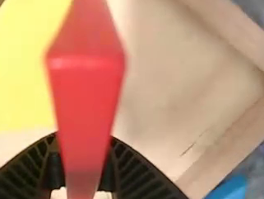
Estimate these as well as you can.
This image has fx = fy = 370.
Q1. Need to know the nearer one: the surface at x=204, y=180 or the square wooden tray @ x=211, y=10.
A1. The square wooden tray @ x=211, y=10

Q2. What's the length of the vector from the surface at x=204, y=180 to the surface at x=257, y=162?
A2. 2.7 centimetres

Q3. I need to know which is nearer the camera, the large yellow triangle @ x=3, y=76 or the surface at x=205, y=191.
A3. The large yellow triangle @ x=3, y=76

